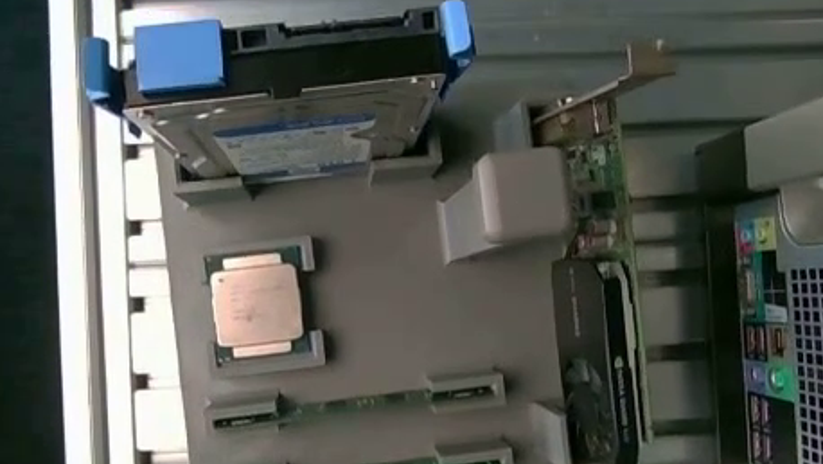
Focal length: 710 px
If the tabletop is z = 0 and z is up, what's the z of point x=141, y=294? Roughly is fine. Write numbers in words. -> Zero centimetres
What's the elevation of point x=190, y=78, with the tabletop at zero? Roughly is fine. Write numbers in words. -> Sixteen centimetres
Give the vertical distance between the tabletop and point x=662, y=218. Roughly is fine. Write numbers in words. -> Zero centimetres
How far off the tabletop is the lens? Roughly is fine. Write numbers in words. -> Thirty-seven centimetres
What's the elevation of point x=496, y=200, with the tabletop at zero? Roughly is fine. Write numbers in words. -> Fifteen centimetres
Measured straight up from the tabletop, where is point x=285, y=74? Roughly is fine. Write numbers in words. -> Sixteen centimetres
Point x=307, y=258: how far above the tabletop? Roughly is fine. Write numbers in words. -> Two centimetres
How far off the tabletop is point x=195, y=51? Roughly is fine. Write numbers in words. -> Sixteen centimetres
